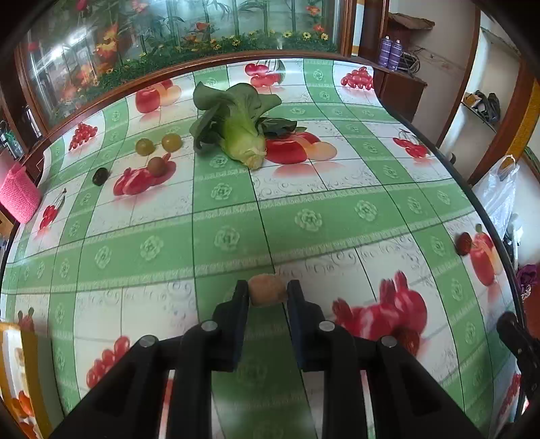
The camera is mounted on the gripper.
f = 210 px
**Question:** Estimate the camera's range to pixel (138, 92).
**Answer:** 10.1 inches

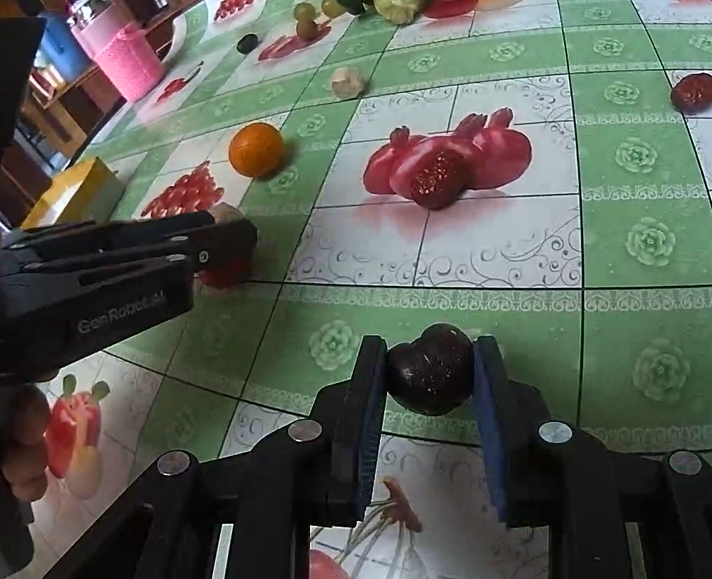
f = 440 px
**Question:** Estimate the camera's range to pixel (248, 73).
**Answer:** 15.3 inches

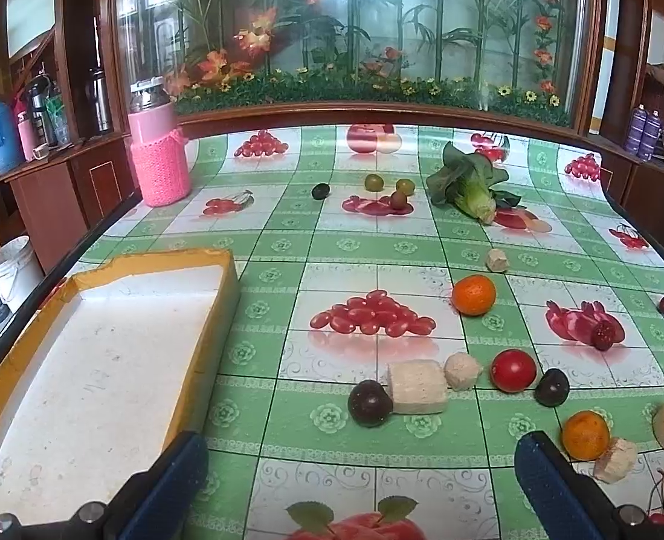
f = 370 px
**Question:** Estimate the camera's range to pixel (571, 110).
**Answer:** 45.6 inches

